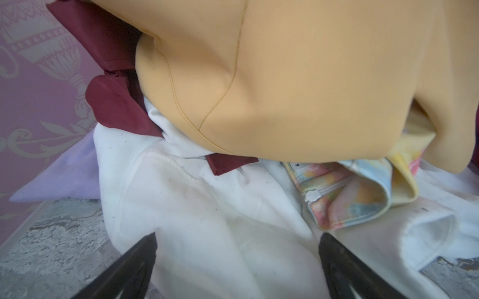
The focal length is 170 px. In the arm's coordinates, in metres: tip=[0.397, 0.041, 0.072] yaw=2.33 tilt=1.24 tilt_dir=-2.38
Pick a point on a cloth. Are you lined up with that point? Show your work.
Cloth: pixel (68, 179)
Spot straight below the gripper: (236, 243)
Error right in the image: about -0.167 m
Error up in the image: about 0.069 m
Image right, in the arm's axes = (cos(yaw), sin(yaw)) = (cos(2.33), sin(2.33)) = (-0.688, 0.725)
Image up, in the arm's axes = (-sin(yaw), cos(yaw)) = (-0.725, -0.688)
Move = error right * image right + error up * image up = -0.167 * (-0.688, 0.725) + 0.069 * (-0.725, -0.688) = (0.065, -0.169) m
New position = tip + move = (0.397, 0.041) + (0.065, -0.169) = (0.462, -0.128) m
Distance to move = sqrt(0.065^2 + (-0.169)^2) = 0.181 m
Lined up (within 0.02 m)? 0.181 >= 0.02, so no
